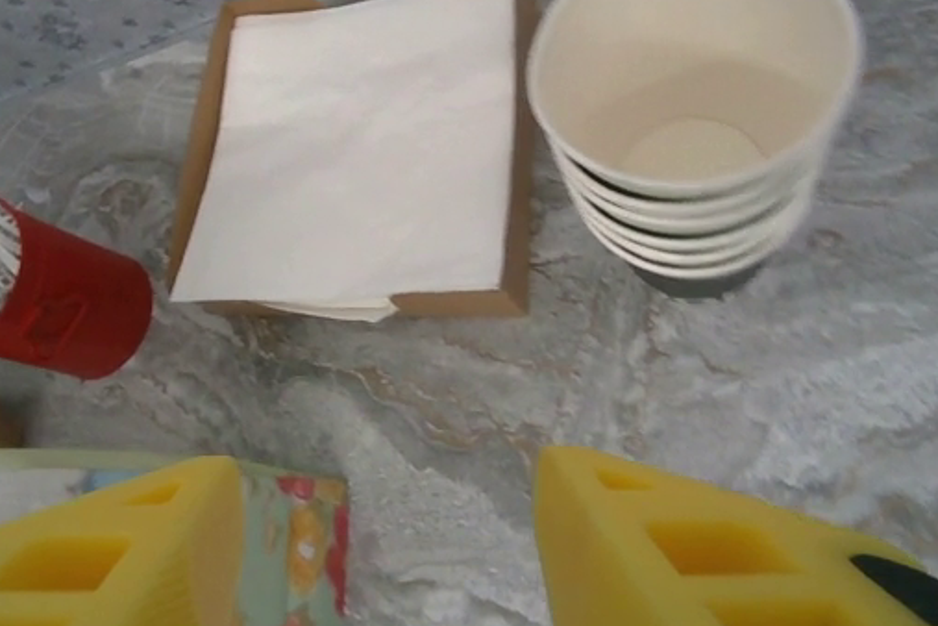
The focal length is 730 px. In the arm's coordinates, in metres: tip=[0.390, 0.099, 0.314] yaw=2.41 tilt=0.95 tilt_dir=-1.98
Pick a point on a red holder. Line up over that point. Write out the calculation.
Red holder: at (73, 315)
Going straight down, the gripper lands at: (644, 526)
Gap right in the image ≈ -0.305 m
Gap up in the image ≈ 0.124 m
Image right, in the arm's axes = (cos(yaw), sin(yaw)) = (cos(2.41), sin(2.41)) = (-0.744, 0.668)
Image up, in the arm's axes = (-sin(yaw), cos(yaw)) = (-0.668, -0.744)
Move = gap right · image right + gap up · image up = -0.305 · (-0.744, 0.668) + 0.124 · (-0.668, -0.744) = (0.144, -0.296) m
New position = tip + move = (0.390, 0.099) + (0.144, -0.296) = (0.534, -0.197) m
Length of the move = √(0.144² + (-0.296)²) = 0.329 m
Lined up to begin with (within 0.02 m)? 0.329 ≥ 0.02, so no
